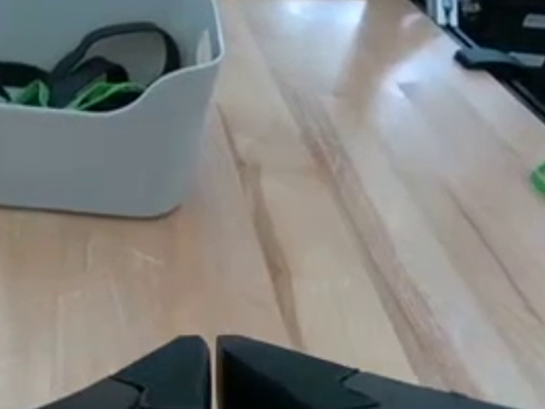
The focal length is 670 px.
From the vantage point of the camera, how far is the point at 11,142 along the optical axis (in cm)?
27.7

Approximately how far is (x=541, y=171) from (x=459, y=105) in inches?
3.38

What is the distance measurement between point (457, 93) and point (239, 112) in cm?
18.1

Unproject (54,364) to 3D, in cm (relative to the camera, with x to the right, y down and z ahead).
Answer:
(-8.0, 5.9, 23.4)

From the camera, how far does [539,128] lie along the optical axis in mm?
497

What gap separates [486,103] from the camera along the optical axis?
515 millimetres

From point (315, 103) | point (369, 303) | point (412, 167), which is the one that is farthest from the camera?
point (315, 103)

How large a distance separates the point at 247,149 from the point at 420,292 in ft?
0.435

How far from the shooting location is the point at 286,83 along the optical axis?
482 mm

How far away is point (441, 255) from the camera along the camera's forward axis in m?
0.346

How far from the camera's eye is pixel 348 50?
1.816 ft

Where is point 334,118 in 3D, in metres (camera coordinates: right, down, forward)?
(0.037, -0.055, 0.450)

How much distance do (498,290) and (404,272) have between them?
4.4 cm

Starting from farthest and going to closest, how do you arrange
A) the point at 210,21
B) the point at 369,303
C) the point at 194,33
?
the point at 194,33
the point at 210,21
the point at 369,303

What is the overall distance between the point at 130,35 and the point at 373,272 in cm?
19.4

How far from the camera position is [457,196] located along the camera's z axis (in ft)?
1.302

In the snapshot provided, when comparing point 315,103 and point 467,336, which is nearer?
point 467,336

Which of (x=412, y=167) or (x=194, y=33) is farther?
(x=412, y=167)

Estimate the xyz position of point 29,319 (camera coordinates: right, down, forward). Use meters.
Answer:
(-0.096, 0.045, 0.249)

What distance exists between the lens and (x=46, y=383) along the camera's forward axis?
226mm

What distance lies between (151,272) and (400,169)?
0.181 metres

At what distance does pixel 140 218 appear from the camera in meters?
0.318
